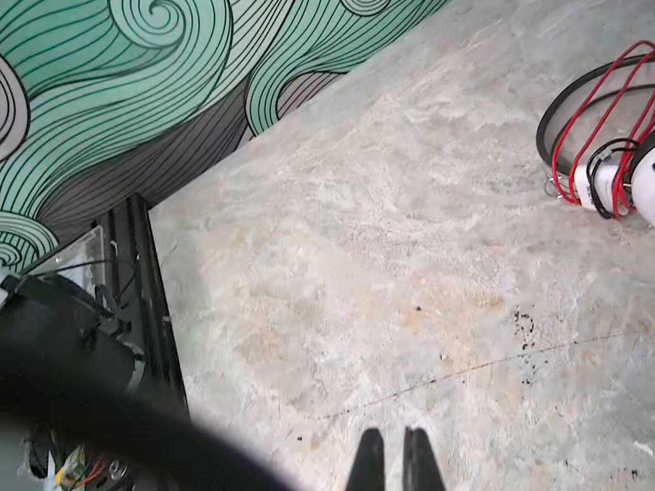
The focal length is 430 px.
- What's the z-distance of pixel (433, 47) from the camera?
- ~0.610 m
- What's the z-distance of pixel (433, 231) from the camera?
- ~0.429 m
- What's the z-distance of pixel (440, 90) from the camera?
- ~0.548 m
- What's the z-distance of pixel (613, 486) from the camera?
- ~0.260 m
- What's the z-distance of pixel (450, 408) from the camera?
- ~0.332 m
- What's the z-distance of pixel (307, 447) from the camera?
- ~0.370 m
